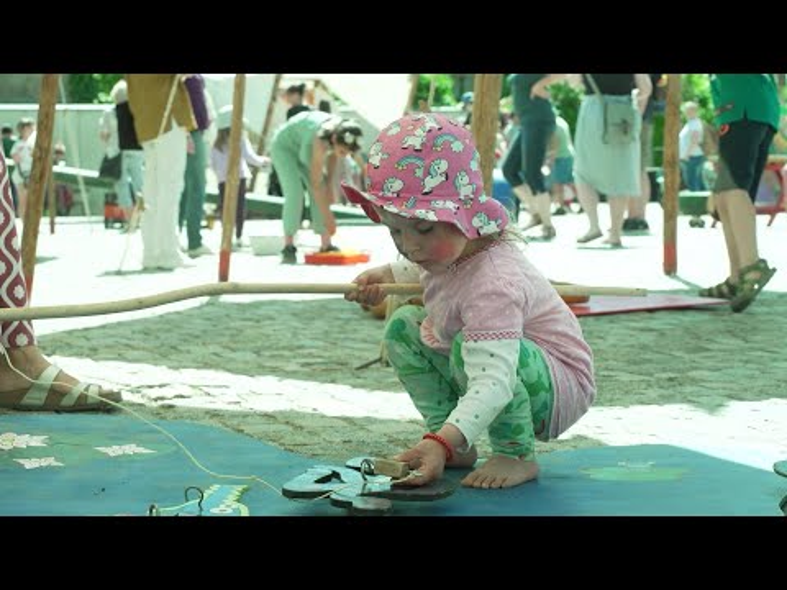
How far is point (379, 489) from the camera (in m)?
3.42
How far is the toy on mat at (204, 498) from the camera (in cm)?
343.9
